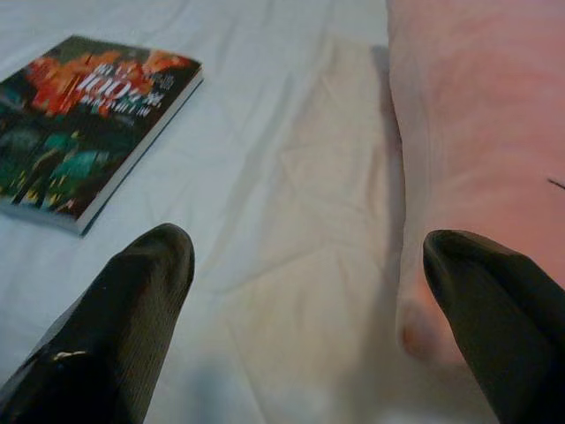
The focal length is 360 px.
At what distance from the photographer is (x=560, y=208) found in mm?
149

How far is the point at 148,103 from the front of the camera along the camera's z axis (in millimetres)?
312

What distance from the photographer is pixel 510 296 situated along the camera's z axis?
6.8cm

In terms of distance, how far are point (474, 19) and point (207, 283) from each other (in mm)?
248

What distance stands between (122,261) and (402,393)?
0.650ft

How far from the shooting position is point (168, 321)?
0.277 ft

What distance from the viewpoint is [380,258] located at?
0.830 ft

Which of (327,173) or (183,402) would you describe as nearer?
(183,402)

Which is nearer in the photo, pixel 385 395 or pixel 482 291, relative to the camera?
pixel 482 291

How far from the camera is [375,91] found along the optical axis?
384 mm

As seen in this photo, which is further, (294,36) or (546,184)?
(294,36)

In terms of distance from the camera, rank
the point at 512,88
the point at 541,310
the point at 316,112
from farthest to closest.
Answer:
the point at 316,112
the point at 512,88
the point at 541,310

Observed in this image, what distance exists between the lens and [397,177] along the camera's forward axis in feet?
0.98

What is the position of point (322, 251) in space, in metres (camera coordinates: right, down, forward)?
(0.030, 0.029, 0.254)

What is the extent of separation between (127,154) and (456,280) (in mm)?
253

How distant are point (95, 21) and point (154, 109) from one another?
191 millimetres

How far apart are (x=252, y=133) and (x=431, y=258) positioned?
0.25 m

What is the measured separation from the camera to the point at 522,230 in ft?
0.48

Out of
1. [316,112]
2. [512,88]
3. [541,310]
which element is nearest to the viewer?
[541,310]

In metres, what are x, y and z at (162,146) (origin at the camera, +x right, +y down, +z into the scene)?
(-0.098, -0.054, 0.300)

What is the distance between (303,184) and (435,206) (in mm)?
128

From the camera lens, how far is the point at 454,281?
0.291 feet

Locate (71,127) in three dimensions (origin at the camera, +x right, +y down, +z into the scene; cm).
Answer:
(-16.6, -6.7, 28.6)
